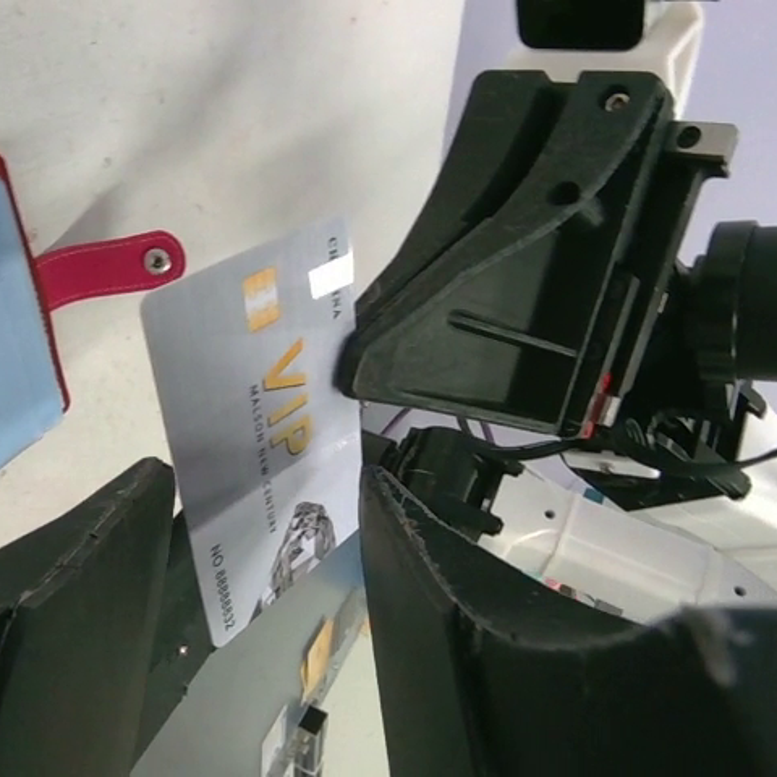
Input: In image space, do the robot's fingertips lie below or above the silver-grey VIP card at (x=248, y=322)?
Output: below
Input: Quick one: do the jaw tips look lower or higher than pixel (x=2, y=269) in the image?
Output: lower
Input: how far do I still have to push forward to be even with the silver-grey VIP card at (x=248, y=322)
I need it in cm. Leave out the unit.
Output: 1.7
